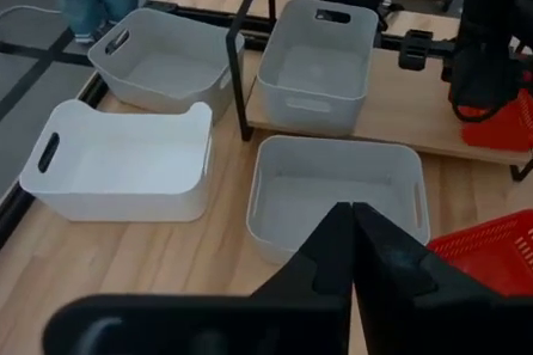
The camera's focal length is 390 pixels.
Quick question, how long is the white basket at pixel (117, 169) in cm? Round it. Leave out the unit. 21
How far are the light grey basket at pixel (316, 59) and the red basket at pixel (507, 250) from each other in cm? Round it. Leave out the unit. 38
